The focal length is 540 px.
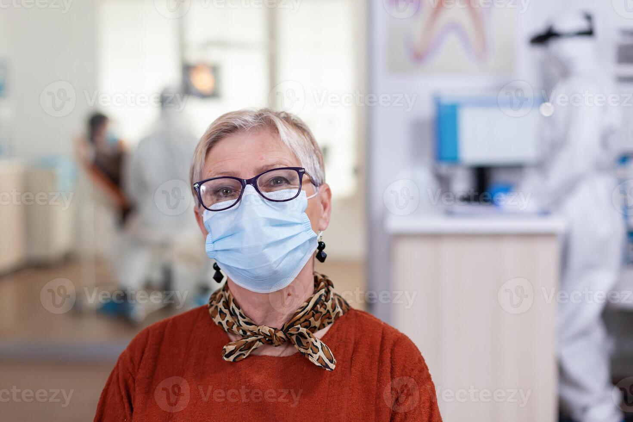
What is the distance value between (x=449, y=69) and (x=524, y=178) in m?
0.64

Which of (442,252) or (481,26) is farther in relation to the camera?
(481,26)

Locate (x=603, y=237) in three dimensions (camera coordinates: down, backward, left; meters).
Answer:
(0.11, -2.23, -1.18)

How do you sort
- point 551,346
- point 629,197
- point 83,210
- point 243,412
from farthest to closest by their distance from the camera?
point 83,210
point 629,197
point 551,346
point 243,412

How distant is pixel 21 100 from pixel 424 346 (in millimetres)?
2451

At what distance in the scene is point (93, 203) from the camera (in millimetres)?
2961

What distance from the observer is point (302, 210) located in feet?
3.39

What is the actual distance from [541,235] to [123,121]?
2.15 meters

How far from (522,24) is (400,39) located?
59 centimetres

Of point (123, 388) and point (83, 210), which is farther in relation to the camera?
point (83, 210)

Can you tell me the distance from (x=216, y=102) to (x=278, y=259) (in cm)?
211

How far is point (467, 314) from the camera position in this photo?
210cm

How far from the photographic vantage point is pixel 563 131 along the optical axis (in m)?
2.34

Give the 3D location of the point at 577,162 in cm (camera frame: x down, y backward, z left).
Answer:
(-20, -226, -109)

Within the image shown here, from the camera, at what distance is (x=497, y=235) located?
6.87ft

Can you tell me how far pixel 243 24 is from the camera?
291 cm

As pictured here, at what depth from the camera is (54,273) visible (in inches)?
119

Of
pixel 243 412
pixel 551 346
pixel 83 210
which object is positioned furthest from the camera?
pixel 83 210

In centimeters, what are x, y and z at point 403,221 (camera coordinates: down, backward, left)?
(4, -220, -35)

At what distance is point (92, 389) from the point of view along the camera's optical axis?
262 cm

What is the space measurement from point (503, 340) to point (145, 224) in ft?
6.44

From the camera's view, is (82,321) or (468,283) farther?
(82,321)

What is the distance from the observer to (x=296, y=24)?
114 inches
